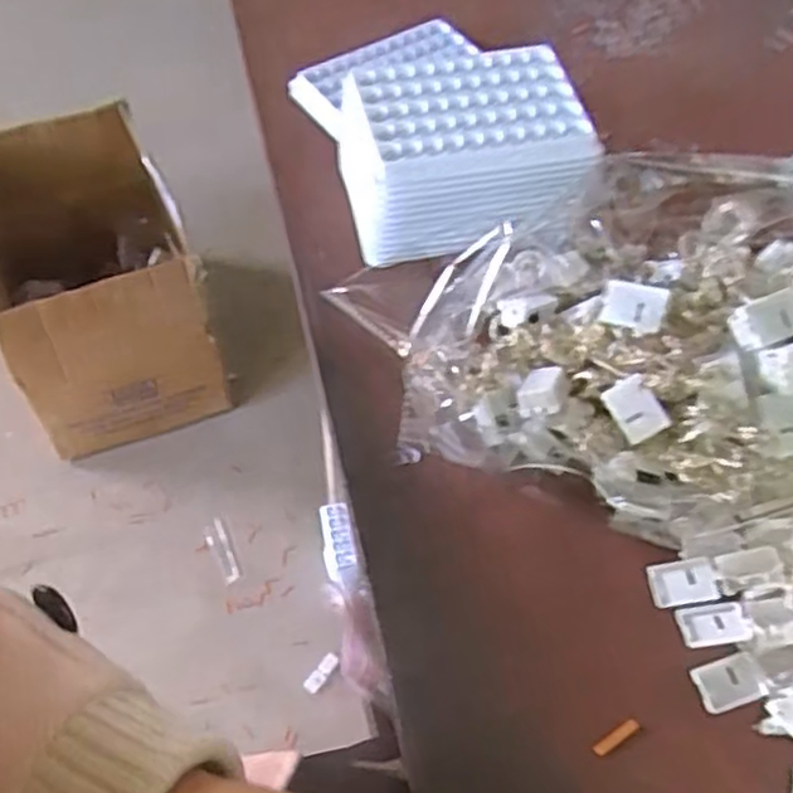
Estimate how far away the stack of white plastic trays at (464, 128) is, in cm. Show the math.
Opposite edges: (343, 182), (571, 81)
True size ≈ 15.4 cm
Apparent size = sqrt((571 - 343)^2 + (182 - 81)^2) = 249 px
Focal length ≈ 840 px
Depth = focal length * true size / apparent size = 840 * 15.4 / 249 = 52.0 cm
